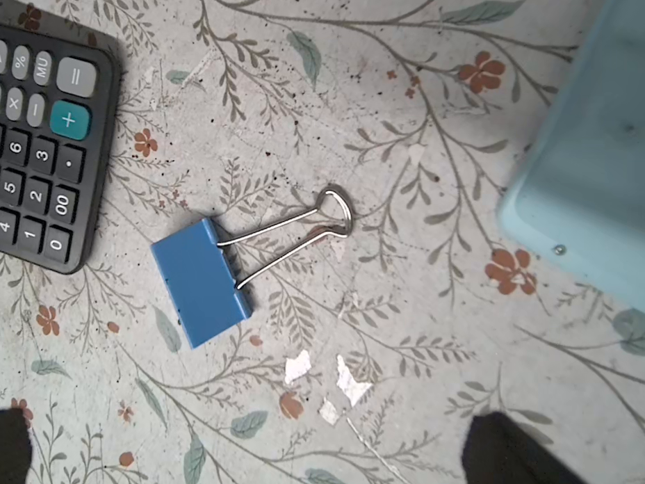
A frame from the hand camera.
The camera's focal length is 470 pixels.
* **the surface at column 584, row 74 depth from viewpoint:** 17.0 cm
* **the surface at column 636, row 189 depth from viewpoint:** 16.6 cm
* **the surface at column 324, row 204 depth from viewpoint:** 22.2 cm
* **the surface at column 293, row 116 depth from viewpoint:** 21.7 cm
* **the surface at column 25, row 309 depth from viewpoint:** 27.9 cm
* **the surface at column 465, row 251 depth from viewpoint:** 21.2 cm
